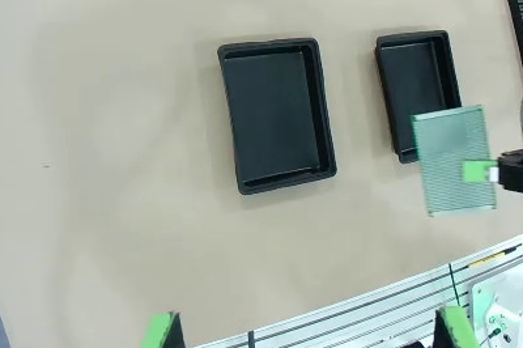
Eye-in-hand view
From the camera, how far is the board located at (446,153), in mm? 514
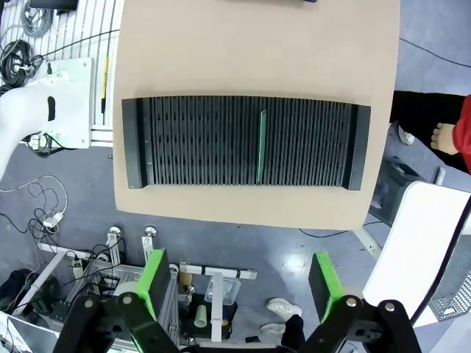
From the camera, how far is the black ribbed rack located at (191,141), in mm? 504
